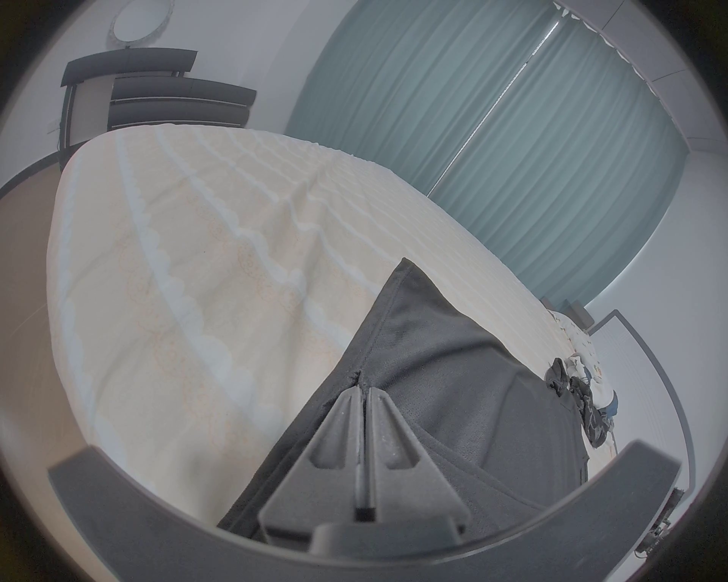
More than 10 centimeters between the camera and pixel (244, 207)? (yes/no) yes
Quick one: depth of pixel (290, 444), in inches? 3.0 inches from the camera.
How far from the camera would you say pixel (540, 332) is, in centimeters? 52.7 centimeters or so.
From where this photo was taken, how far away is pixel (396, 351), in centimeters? About 14.2 centimeters from the camera.
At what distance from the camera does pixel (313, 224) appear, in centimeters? 22.1 centimeters from the camera.
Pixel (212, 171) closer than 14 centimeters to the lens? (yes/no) no
